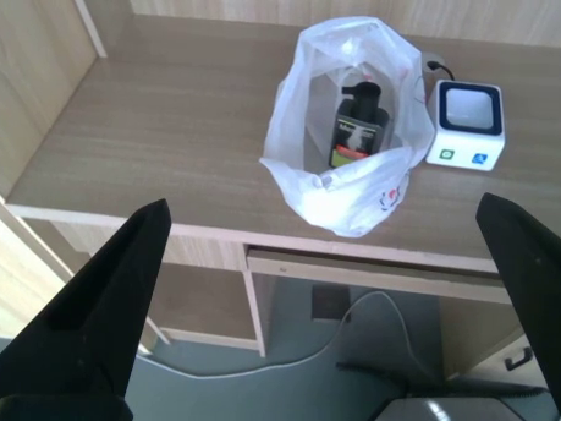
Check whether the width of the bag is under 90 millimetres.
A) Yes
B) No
B
